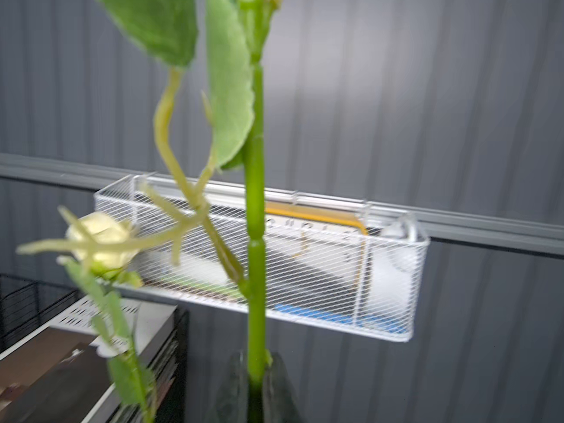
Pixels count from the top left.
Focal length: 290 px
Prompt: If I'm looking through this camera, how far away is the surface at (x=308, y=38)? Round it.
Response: Around 15 inches

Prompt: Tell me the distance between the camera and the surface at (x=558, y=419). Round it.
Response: Around 18 inches

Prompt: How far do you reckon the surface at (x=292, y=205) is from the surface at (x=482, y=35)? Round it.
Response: Around 12 inches

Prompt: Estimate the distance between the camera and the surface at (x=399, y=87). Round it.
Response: Around 15 inches

